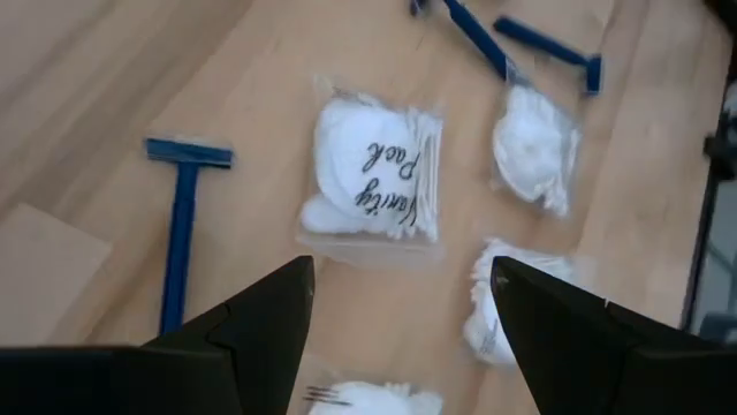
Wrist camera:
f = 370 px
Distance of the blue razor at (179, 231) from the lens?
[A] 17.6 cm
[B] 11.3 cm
A

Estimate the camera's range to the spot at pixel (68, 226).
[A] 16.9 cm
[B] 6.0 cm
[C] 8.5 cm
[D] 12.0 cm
A

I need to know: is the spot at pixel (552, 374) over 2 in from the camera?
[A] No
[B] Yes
B

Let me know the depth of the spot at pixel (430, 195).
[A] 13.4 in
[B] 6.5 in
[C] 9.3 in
C

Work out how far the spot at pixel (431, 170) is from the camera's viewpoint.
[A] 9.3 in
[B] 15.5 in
A

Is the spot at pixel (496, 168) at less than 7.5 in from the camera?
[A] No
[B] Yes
A

